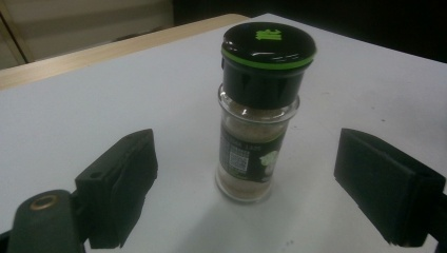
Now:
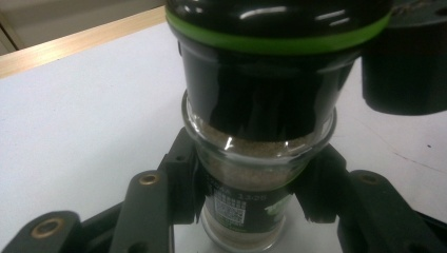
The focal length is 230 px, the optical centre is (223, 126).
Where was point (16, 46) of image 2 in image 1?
[24, 57]
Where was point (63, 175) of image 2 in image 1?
[99, 145]
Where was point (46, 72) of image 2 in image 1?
[79, 75]
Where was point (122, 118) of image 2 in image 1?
[140, 110]
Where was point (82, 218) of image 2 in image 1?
hidden
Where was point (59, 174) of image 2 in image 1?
[96, 144]
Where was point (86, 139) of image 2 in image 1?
[114, 123]
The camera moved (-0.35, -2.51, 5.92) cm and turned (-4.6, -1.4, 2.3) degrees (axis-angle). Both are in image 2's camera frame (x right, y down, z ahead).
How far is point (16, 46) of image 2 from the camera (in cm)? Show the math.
In image 1: (24, 57)
Lens distortion: small
Without the rotation = (24, 57) rotated by (4.6, 1.4, -2.3) degrees = (26, 46)
Shift in x = 26 - 16 = 10 px
Pixels from centre = 26 - 223 = -197 px
Depth = (focal length * move right - pixels from centre * move ahead) / shift = (230 * (-0.35) - (-197) * 5.92) / 10 = (-80.5 - (-1166.24)) / 10 = 1085.74 / 10 = 108.6 cm
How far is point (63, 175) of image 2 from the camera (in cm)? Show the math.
In image 1: (99, 145)
Lens distortion: small
Without the rotation = (99, 145) rotated by (4.6, 1.4, -2.3) degrees = (107, 131)
Shift in x = 107 - 63 = 44 px
Pixels from centre = 107 - 223 = -116 px
Depth = (focal length * move right - pixels from centre * move ahead) / shift = (230 * (-0.35) - (-116) * 5.92) / 44 = (-80.5 - (-686.72)) / 44 = 606.22 / 44 = 13.8 cm
